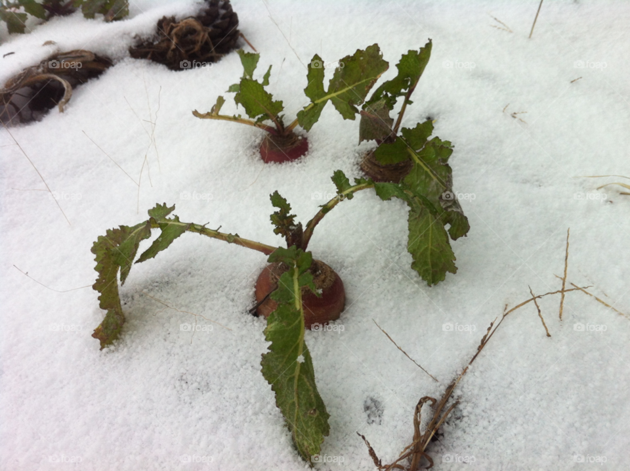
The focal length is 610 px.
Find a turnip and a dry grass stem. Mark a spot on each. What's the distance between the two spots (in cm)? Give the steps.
Turnip: at (271, 109), depth ~ 60.4 cm
Dry grass stem: at (438, 410), depth ~ 47.8 cm
Difference across the image ~ 29.6 cm
Depth difference = 60.4 - 47.8 = 12.6 cm
Distance = sqrt(difference across the image**2 + depth difference**2) = sqrt(29.6**2 + 12.6**2) = 32.2 cm
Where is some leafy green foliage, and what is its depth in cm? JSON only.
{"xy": [294, 357], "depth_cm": 45.5}
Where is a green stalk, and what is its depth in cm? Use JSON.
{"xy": [224, 236], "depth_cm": 50.5}
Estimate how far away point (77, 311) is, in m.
0.554
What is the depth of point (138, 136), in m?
0.702
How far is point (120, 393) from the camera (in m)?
0.503
